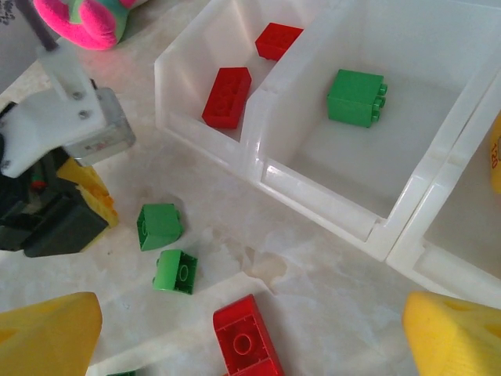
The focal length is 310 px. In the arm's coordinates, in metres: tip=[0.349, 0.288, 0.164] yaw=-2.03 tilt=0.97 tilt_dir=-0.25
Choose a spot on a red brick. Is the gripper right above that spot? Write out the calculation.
Red brick: pixel (245, 345)
Going straight down, the gripper lands at: (312, 333)
Error right in the image: about -0.044 m
Error up in the image: about -0.007 m
Image right, in the arm's axes = (cos(yaw), sin(yaw)) = (cos(-2.03), sin(-2.03)) = (-0.443, -0.896)
Image up, in the arm's axes = (-sin(yaw), cos(yaw)) = (0.896, -0.443)
Move = error right * image right + error up * image up = -0.044 * (-0.443, -0.896) + (-0.007) * (0.896, -0.443) = (0.013, 0.043) m
Goal = tip + move = (0.349, 0.288) + (0.013, 0.043) = (0.362, 0.331) m
Distance to move = sqrt(0.013^2 + 0.043^2) = 0.045 m
Lined up (within 0.02 m)? 0.045 >= 0.02, so no
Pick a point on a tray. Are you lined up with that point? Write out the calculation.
Tray: pixel (313, 194)
Going straight down, the gripper lands at: (312, 333)
Error right in the image: about 0.015 m
Error up in the image: about 0.088 m
Image right, in the arm's axes = (cos(yaw), sin(yaw)) = (cos(-2.03), sin(-2.03)) = (-0.443, -0.896)
Image up, in the arm's axes = (-sin(yaw), cos(yaw)) = (0.896, -0.443)
Move = error right * image right + error up * image up = 0.015 * (-0.443, -0.896) + 0.088 * (0.896, -0.443) = (0.072, -0.052) m
Goal = tip + move = (0.349, 0.288) + (0.072, -0.052) = (0.421, 0.236) m
Distance to move = sqrt(0.072^2 + (-0.052)^2) = 0.089 m
Lined up (within 0.02 m)? 0.089 >= 0.02, so no
